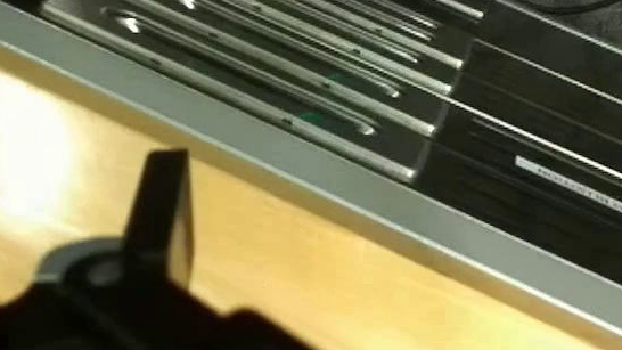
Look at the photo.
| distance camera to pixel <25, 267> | 0.38 m |
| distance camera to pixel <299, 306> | 0.35 m |
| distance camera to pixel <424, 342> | 0.34 m |
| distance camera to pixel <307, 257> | 0.34 m |
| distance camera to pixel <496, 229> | 0.38 m |
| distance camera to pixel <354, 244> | 0.33 m |
